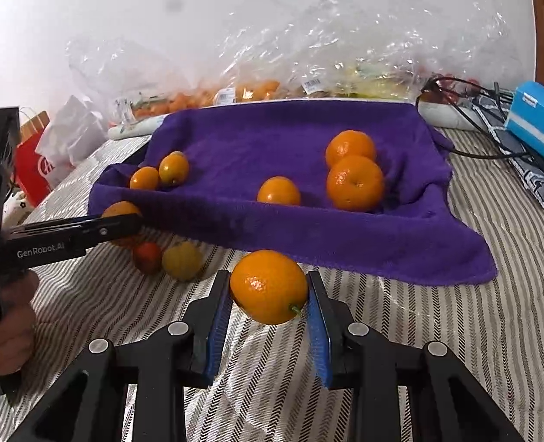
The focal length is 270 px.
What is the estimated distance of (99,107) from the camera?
17.03 inches

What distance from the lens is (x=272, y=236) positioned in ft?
0.584

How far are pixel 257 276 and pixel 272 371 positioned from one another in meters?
0.062

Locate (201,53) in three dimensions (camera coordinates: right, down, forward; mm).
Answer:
(-144, -342, 456)

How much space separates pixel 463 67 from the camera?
0.283m

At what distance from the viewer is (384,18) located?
30.9 centimetres

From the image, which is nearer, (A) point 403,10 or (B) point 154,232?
(B) point 154,232

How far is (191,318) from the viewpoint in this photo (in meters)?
0.086

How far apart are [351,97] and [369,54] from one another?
0.282 feet

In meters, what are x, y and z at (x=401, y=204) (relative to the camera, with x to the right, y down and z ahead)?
(0.099, -0.012, 0.187)

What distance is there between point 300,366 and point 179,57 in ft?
1.941

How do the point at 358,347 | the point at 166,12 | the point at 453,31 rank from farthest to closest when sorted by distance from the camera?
1. the point at 166,12
2. the point at 453,31
3. the point at 358,347

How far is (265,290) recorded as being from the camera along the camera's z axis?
103 mm

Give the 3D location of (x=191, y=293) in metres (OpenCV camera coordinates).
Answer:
(-0.056, 0.050, 0.175)

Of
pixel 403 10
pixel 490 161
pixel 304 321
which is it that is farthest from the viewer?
pixel 403 10

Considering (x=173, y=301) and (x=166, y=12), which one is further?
(x=166, y=12)

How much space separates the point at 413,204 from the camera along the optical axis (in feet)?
0.575

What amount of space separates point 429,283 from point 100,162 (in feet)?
1.743

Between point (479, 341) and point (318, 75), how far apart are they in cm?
36.1

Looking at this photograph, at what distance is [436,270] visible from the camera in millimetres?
138

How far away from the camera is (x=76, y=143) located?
20.77 inches

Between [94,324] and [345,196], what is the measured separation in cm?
21.1

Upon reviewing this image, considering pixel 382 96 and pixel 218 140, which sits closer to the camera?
pixel 382 96
